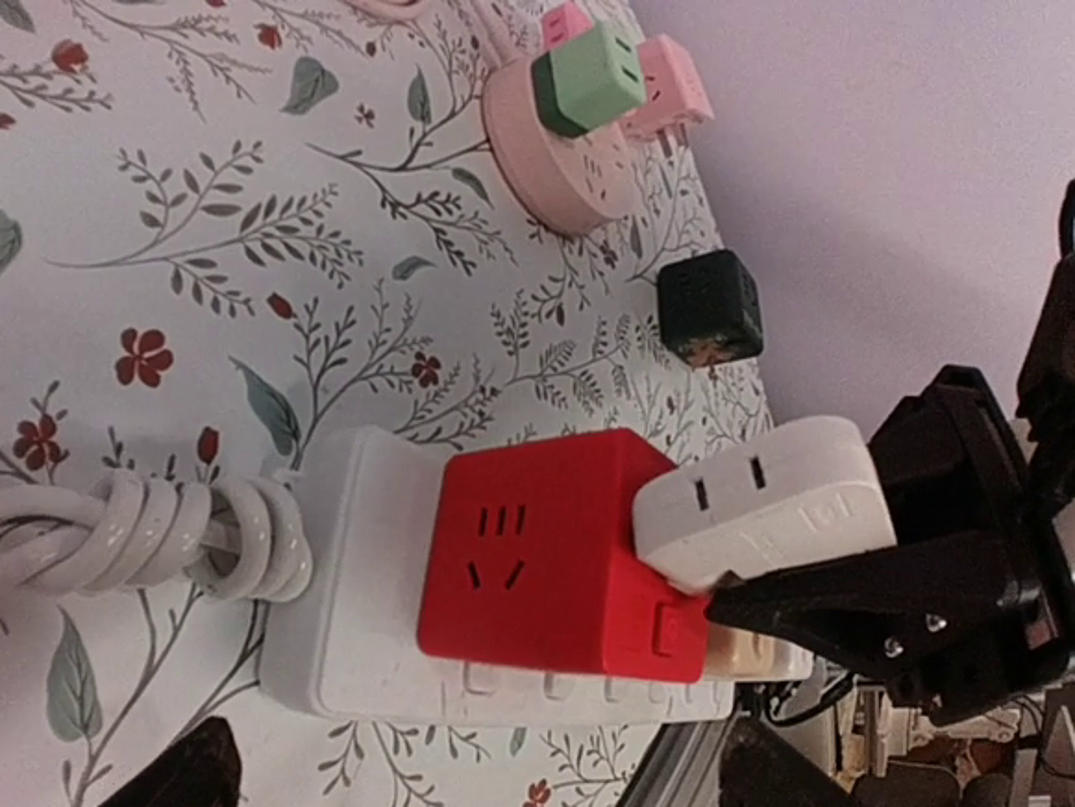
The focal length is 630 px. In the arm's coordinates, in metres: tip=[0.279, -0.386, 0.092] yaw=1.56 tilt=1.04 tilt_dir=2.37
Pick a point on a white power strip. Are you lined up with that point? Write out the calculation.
White power strip: pixel (343, 658)
Going straight down, the gripper lands at: (222, 684)
Offset right in the picture ≈ 0.018 m
Offset up in the picture ≈ 0.011 m
Picture right, in the arm's axes = (cos(yaw), sin(yaw)) = (cos(1.56), sin(1.56)) = (0.011, 1.000)
Picture up, in the arm's axes = (-sin(yaw), cos(yaw)) = (-1.000, 0.011)
Move = offset right × picture right + offset up × picture up = 0.018 × (0.011, 1.000) + 0.011 × (-1.000, 0.011) = (-0.011, 0.018) m
Target = tip + move = (0.279, -0.386) + (-0.011, 0.018) = (0.268, -0.368) m
Length of the move = √((-0.011)² + 0.018²) = 0.021 m
Lined up (within 0.02 m)? 0.021 ≥ 0.02, so no
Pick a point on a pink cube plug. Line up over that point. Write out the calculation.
Pink cube plug: pixel (676, 91)
Going straight down, the gripper lands at: (222, 684)
Offset right in the picture ≈ 0.234 m
Offset up in the picture ≈ 0.339 m
Picture right, in the arm's axes = (cos(yaw), sin(yaw)) = (cos(1.56), sin(1.56)) = (0.011, 1.000)
Picture up, in the arm's axes = (-sin(yaw), cos(yaw)) = (-1.000, 0.011)
Move = offset right × picture right + offset up × picture up = 0.234 × (0.011, 1.000) + 0.339 × (-1.000, 0.011) = (-0.336, 0.238) m
Target = tip + move = (0.279, -0.386) + (-0.336, 0.238) = (-0.057, -0.148) m
Length of the move = √((-0.336)² + 0.238²) = 0.412 m
Lined up already (within 0.02 m)? 0.412 ≥ 0.02, so no
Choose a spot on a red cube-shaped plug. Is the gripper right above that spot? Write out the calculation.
Red cube-shaped plug: pixel (541, 583)
Going straight down, the gripper lands at: (222, 684)
Offset right in the picture ≈ 0.044 m
Offset up in the picture ≈ 0.030 m
Picture right, in the arm's axes = (cos(yaw), sin(yaw)) = (cos(1.56), sin(1.56)) = (0.011, 1.000)
Picture up, in the arm's axes = (-sin(yaw), cos(yaw)) = (-1.000, 0.011)
Move = offset right × picture right + offset up × picture up = 0.044 × (0.011, 1.000) + 0.030 × (-1.000, 0.011) = (-0.030, 0.044) m
Target = tip + move = (0.279, -0.386) + (-0.030, 0.044) = (0.249, -0.342) m
Length of the move = √((-0.030)² + 0.044²) = 0.053 m
Lined up (within 0.02 m)? 0.053 ≥ 0.02, so no
